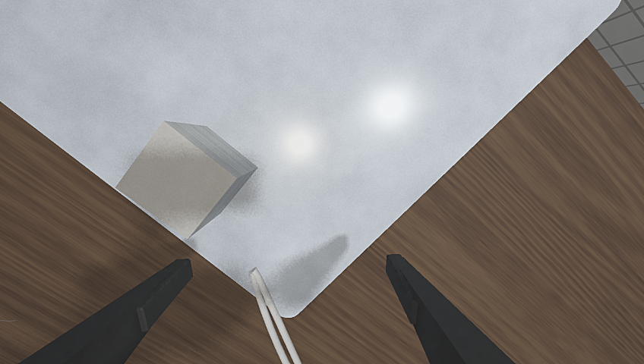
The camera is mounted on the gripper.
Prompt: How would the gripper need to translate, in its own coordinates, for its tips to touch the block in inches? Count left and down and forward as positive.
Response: [+2.0, -1.7, +0.4]

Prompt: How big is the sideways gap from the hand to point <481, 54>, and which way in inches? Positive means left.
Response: -4.8

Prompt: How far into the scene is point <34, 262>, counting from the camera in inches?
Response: 6.4

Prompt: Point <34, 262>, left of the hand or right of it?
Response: left

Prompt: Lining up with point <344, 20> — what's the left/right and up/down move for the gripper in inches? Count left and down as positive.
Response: [-1.2, -5.2]

